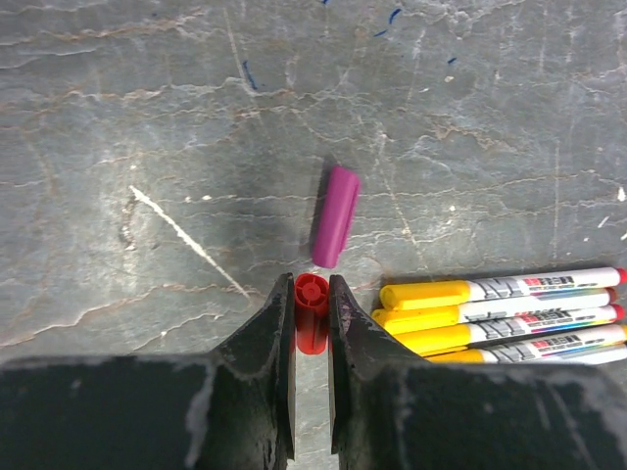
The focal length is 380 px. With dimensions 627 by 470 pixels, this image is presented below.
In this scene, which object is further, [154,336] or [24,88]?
[154,336]

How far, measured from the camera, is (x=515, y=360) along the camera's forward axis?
0.20 m

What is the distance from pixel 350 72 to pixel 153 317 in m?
0.13

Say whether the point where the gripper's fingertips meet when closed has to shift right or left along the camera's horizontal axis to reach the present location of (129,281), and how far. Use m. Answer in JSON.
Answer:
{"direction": "left", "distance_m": 0.073}

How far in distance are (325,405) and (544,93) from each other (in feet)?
0.60

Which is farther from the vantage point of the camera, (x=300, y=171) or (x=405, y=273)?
(x=405, y=273)

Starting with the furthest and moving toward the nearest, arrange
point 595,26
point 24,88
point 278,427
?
point 595,26 > point 24,88 > point 278,427

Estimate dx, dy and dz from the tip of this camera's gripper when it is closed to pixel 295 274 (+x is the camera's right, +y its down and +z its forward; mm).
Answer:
(-8, -2, 19)

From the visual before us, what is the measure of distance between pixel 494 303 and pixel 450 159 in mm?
74

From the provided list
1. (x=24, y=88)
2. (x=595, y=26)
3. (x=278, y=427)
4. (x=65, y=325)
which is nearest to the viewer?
(x=278, y=427)

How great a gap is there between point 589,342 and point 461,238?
10.1cm

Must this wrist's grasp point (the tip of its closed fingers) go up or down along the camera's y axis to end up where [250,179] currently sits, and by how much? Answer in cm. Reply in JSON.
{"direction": "up", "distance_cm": 4.1}

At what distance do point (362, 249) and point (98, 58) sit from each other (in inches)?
4.92

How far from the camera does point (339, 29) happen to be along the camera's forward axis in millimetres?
149

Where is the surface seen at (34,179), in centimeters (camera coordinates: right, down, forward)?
(-10.2, -2.0, 13.5)

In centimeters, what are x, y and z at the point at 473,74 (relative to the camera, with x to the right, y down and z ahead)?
(6.8, -7.0, 16.7)

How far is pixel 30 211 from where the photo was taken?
0.14 meters

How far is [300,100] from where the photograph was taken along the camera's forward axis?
0.15 m

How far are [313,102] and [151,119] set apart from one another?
6.2 centimetres

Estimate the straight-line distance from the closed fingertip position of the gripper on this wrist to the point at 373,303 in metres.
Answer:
0.04

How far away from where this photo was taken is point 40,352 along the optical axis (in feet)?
0.49

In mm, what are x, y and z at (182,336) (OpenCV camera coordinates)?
(-58, 43, 161)

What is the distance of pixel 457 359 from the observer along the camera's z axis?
190 millimetres

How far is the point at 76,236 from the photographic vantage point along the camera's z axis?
143 millimetres

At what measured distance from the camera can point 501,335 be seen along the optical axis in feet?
0.63

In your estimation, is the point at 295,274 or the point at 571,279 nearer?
the point at 295,274

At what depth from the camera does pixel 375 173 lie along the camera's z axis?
16.6 cm
